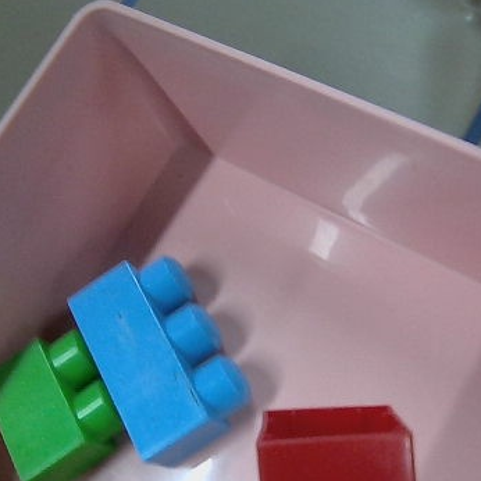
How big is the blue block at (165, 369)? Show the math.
Physical span ≈ 10.1 cm
Edge pixels: (110, 271), (207, 443)
Span in the image = sqrt((207 - 110)^2 + (443 - 271)^2) = 197 px
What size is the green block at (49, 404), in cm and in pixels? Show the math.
Physical span ≈ 7.0 cm
Edge pixels: (24, 350), (81, 473)
Span in the image = sqrt((81 - 24)^2 + (473 - 350)^2) = 136 px
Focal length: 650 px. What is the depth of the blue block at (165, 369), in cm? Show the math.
Depth = focal length * physical span / span in the image = 650 * 10.1 / 197 = 33.3 cm
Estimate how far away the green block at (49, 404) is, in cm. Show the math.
Depth = focal length * physical span / span in the image = 650 * 7.0 / 136 = 33.5 cm
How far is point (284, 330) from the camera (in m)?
0.339
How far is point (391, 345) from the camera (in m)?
0.323
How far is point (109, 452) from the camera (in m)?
0.335
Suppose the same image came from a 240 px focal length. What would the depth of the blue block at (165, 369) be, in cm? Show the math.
Depth = focal length * physical span / span in the image = 240 * 10.1 / 197 = 12.3 cm
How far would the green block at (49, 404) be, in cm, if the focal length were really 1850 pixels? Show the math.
Depth = focal length * physical span / span in the image = 1850 * 7.0 / 136 = 95.2 cm
